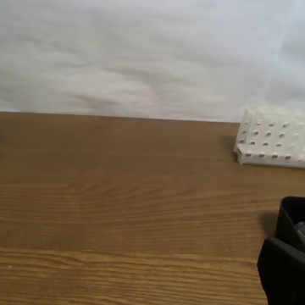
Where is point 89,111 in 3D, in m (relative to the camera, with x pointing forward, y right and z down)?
(0.618, -0.145, -0.094)

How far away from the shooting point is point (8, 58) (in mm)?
545

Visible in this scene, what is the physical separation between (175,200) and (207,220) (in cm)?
5.2

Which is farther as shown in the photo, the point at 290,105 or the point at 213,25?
the point at 290,105

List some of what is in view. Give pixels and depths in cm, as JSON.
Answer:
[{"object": "white wall", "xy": [77, 51], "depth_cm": 55.0}, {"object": "rack", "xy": [298, 139], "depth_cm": 47.3}]

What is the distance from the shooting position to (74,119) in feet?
1.946

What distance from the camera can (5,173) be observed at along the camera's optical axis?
40.1cm

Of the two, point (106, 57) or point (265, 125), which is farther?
point (106, 57)

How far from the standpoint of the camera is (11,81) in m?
0.570

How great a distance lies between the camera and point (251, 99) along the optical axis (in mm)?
628

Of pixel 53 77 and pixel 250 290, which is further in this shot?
pixel 53 77

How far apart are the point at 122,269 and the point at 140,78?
415mm

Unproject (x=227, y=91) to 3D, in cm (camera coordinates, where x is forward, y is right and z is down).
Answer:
(61.5, 16.1, -13.4)

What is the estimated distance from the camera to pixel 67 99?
0.600m

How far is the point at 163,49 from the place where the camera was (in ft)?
1.841

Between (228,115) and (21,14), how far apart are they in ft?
1.583

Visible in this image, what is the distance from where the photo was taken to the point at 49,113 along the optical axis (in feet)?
2.007
